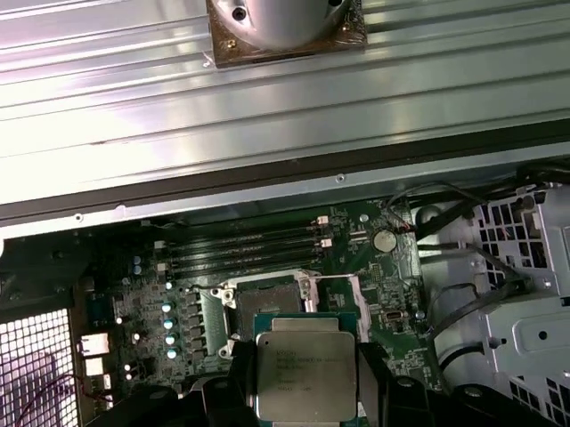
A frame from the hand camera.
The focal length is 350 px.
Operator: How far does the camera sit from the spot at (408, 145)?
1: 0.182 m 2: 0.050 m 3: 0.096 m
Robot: 1
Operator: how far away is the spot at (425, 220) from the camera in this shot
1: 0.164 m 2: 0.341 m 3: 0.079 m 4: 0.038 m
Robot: 2
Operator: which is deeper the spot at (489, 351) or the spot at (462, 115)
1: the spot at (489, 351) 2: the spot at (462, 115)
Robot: 2
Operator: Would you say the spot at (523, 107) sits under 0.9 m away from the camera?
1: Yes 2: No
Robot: 1
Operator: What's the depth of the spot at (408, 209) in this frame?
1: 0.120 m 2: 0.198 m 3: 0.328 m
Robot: 3
